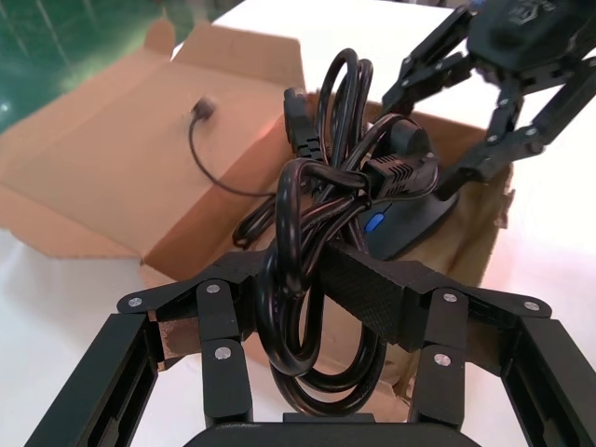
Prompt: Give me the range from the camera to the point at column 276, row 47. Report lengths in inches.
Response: 15.6 inches.

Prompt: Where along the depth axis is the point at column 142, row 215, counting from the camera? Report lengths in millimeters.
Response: 287 millimeters.

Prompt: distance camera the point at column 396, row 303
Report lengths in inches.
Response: 5.0 inches.

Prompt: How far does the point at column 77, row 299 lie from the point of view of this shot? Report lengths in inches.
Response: 12.0 inches.

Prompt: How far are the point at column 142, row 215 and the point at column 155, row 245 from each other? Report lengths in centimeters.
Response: 3.2 centimeters.

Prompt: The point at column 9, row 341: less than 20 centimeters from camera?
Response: No.

